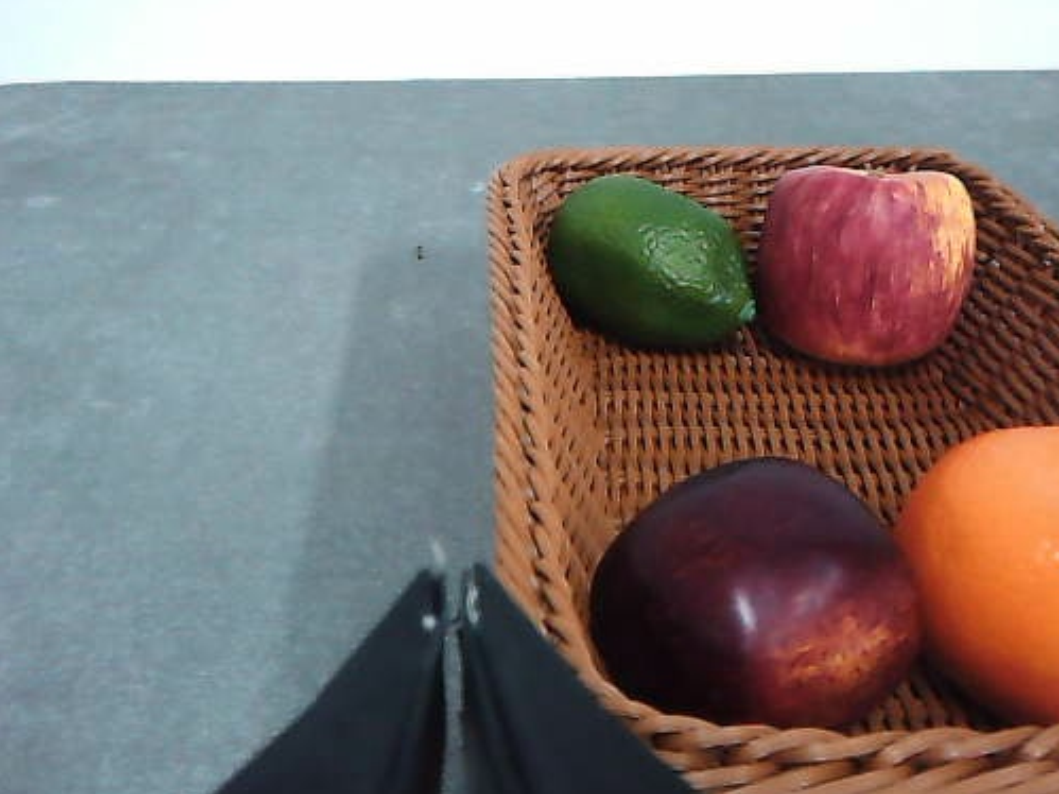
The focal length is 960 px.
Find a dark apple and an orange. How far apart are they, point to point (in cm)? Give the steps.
Dark apple: at (754, 591), depth ≈ 19.3 cm
Orange: at (1019, 572), depth ≈ 20.1 cm
Offset across the image ≈ 5.7 cm
Depth offset = 20.1 - 19.3 = 0.8 cm
Straight-line distance = sqrt(offset across the image^2 + depth offset^2) = sqrt(5.7^2 + 0.8^2) = 5.8 cm
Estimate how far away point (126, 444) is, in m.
0.343
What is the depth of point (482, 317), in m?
0.416
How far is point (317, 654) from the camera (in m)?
0.264
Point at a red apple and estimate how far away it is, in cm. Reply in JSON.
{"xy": [864, 262], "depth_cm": 31.8}
